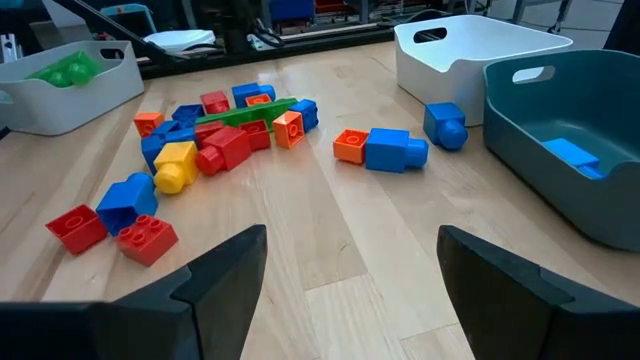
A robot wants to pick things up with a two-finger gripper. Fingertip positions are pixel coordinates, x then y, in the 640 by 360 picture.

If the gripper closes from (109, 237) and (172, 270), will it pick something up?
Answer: No

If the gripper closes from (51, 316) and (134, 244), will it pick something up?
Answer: No

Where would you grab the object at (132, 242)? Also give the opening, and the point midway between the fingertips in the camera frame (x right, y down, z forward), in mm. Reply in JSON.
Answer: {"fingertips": [[112, 287], [179, 210]], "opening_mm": 85, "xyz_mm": [-142, 51, 265]}

